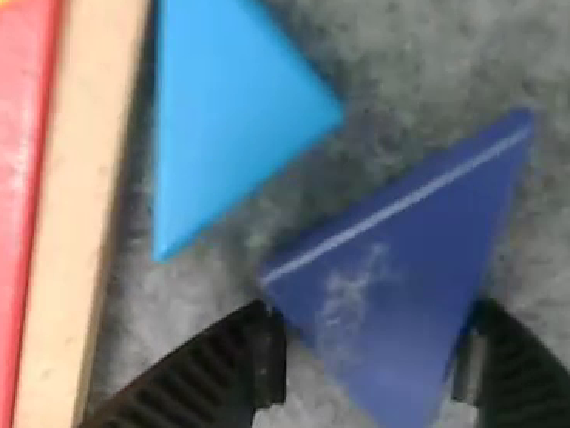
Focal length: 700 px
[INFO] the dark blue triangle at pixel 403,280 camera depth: 4 inches.
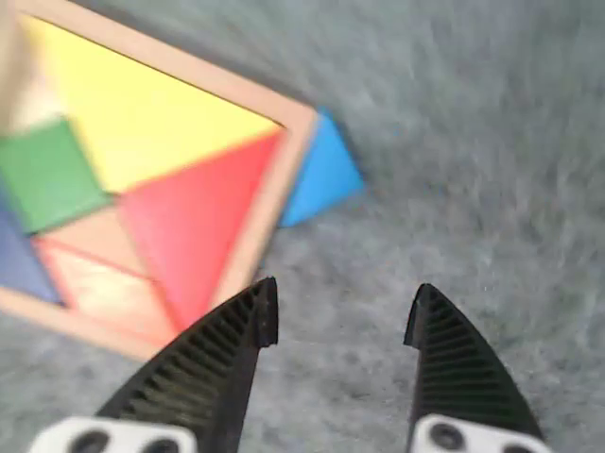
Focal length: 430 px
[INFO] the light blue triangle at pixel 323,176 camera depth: 7 inches.
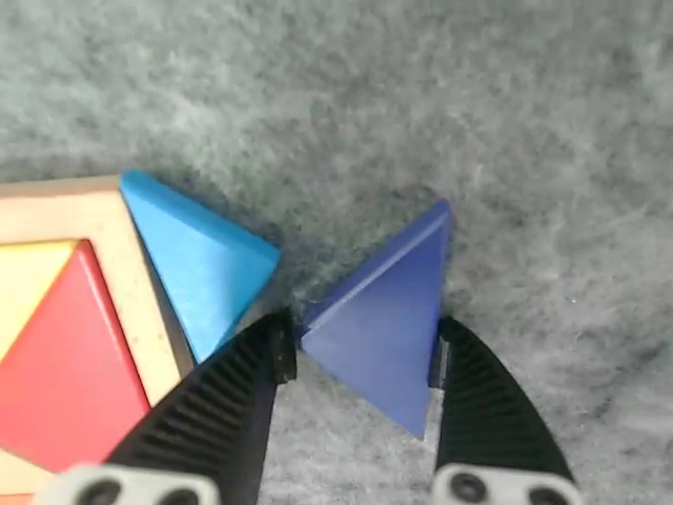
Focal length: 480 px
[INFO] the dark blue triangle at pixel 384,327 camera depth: 4 inches.
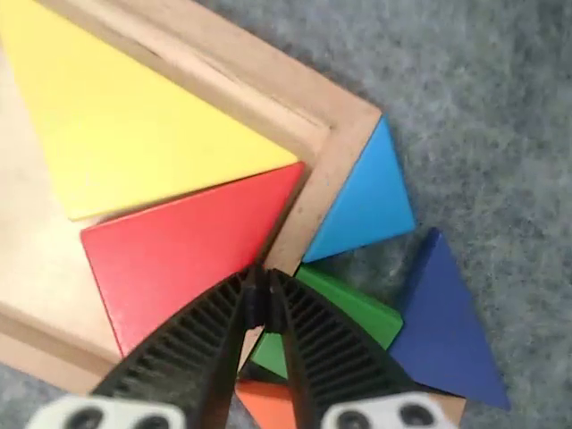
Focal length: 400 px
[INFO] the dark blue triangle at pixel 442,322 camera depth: 5 inches.
